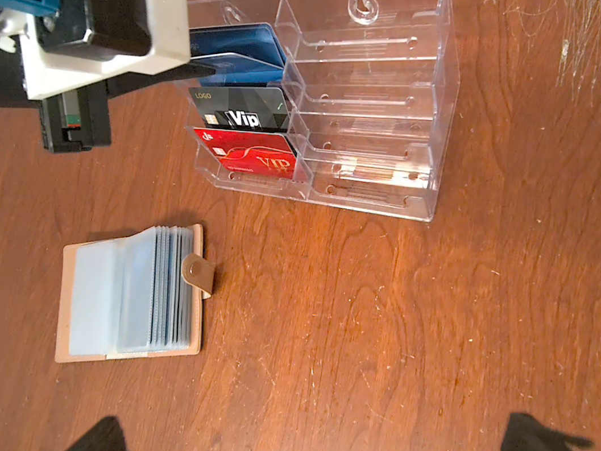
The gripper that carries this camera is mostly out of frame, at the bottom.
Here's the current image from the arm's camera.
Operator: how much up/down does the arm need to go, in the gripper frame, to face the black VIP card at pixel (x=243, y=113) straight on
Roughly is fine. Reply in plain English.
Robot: Jog 0.03 m up.
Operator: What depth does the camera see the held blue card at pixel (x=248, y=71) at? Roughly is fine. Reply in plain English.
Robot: Looks like 0.25 m.
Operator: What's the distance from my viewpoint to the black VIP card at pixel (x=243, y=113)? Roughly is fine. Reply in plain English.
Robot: Maybe 0.28 m.
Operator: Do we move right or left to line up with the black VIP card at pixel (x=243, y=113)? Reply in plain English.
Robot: Left, I think.
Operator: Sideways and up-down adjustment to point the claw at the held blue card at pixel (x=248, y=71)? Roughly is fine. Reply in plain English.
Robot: That's 0.05 m to the left and 0.06 m up.
